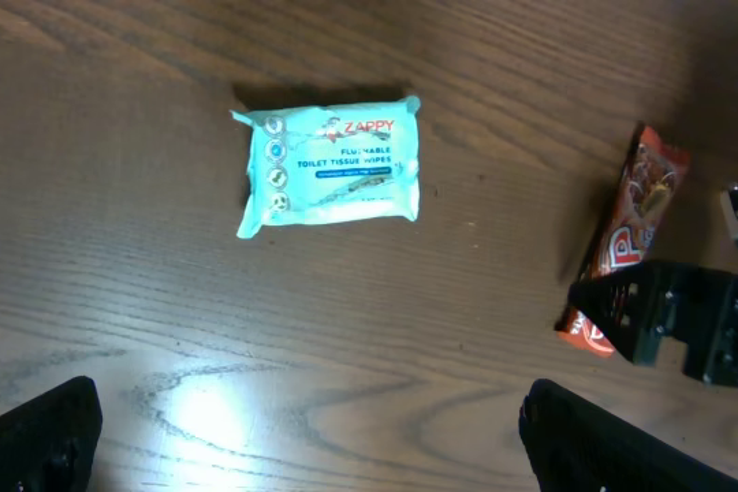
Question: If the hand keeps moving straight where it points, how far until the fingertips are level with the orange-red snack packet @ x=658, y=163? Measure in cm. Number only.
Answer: 28.7

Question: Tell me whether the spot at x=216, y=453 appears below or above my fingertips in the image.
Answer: below

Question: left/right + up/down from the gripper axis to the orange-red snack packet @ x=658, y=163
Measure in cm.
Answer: right: 29.0 / down: 2.5

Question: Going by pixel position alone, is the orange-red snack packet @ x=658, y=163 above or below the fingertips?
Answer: above

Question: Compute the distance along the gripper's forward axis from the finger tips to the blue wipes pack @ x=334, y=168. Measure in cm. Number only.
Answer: 19.7

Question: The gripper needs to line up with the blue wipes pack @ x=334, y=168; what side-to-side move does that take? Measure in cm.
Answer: right: 1.7

